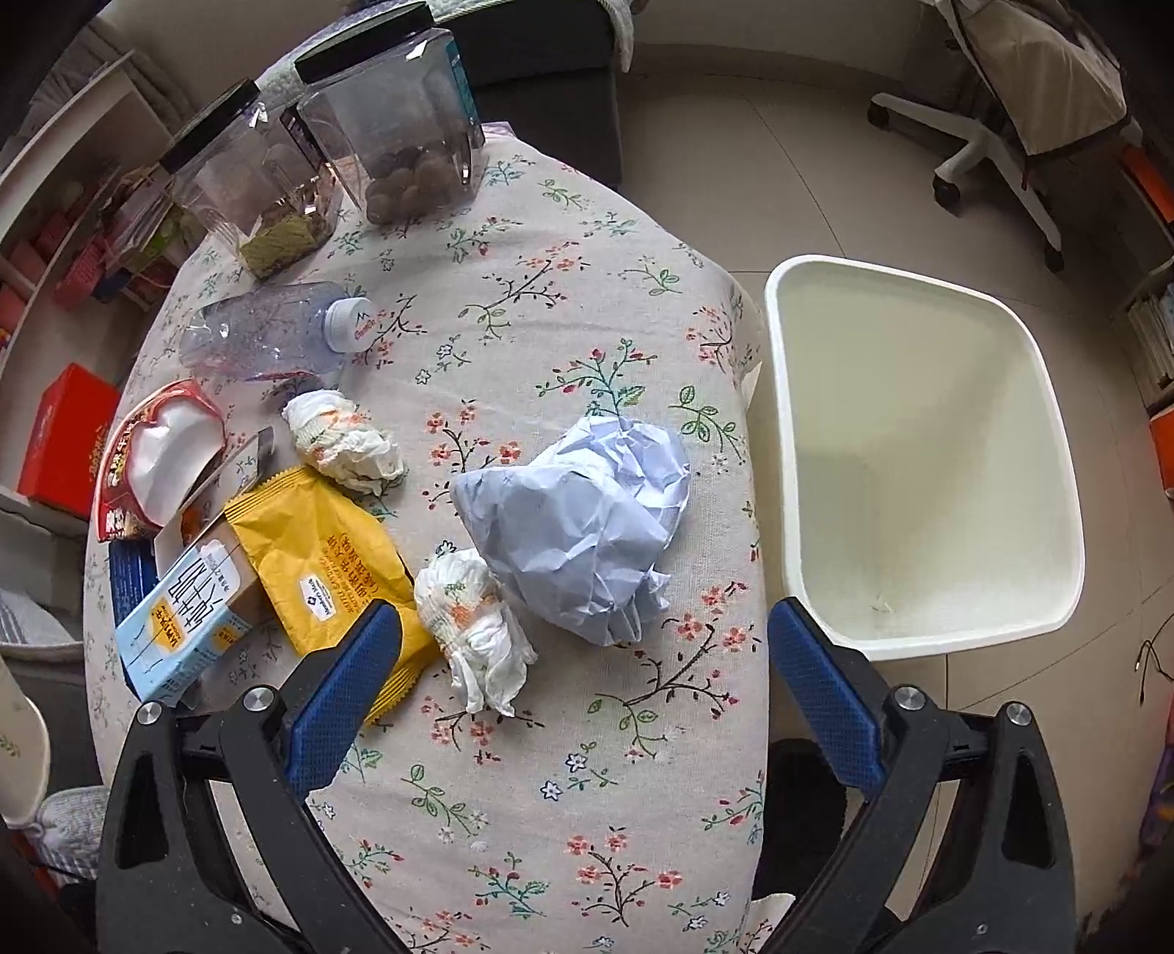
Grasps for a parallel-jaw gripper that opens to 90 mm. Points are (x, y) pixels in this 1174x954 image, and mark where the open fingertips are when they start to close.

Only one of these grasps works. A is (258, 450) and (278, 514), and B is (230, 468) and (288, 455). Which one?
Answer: B

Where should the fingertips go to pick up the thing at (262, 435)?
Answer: [[234, 486], [286, 409]]

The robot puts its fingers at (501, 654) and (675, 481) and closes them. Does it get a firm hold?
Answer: Yes

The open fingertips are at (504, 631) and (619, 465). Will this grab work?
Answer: Yes

